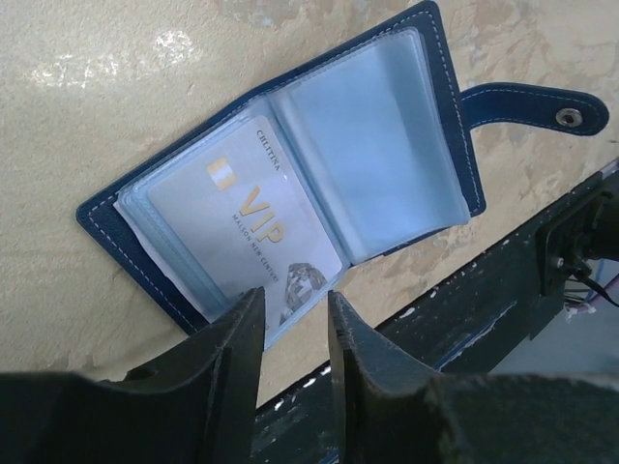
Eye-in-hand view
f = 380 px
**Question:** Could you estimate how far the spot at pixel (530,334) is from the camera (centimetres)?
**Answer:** 36.0

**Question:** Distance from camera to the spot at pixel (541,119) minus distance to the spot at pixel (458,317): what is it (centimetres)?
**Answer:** -12.7

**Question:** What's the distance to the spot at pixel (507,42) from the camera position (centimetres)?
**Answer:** 24.4

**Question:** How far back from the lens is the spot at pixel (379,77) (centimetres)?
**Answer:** 14.9

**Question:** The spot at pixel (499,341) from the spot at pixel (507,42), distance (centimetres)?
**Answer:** 23.6

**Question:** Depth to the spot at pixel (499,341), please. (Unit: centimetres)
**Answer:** 32.5

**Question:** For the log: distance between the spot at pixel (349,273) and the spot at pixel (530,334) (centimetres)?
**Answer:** 25.2

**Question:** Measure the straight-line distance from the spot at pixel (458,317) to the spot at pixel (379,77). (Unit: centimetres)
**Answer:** 20.0

